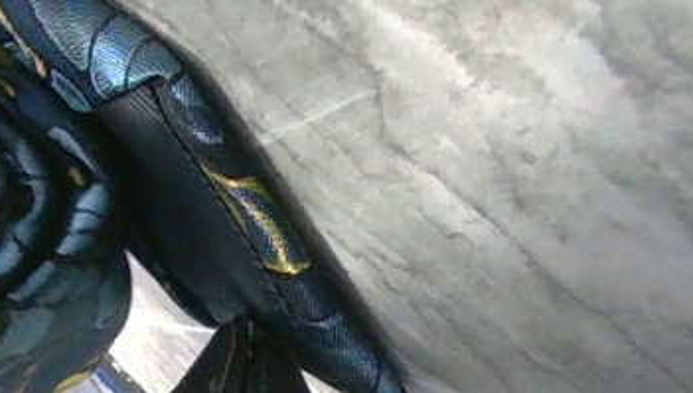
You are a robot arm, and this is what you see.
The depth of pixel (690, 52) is 5.1 centimetres.
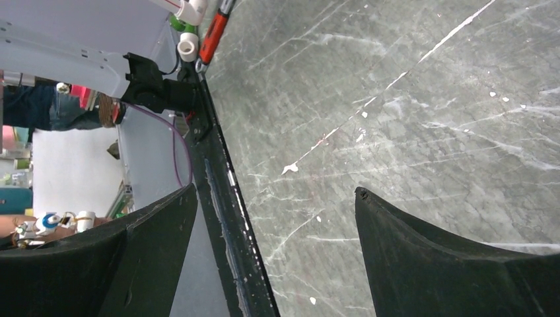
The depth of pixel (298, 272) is 39.1 centimetres.
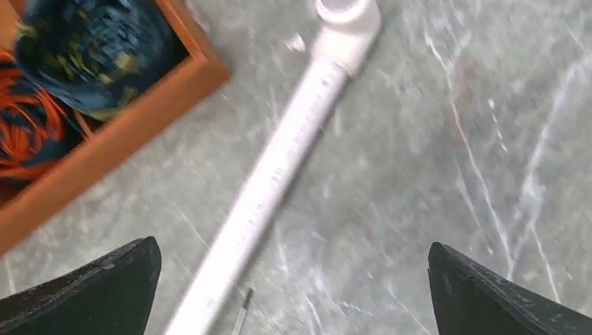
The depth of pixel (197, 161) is 33.9 centimetres.
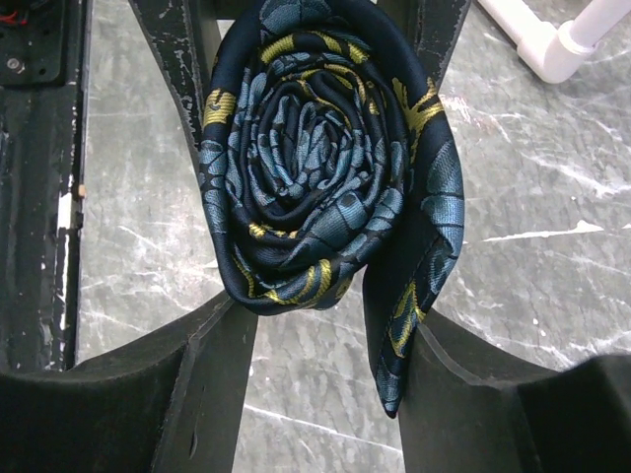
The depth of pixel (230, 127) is 10.9 centimetres.
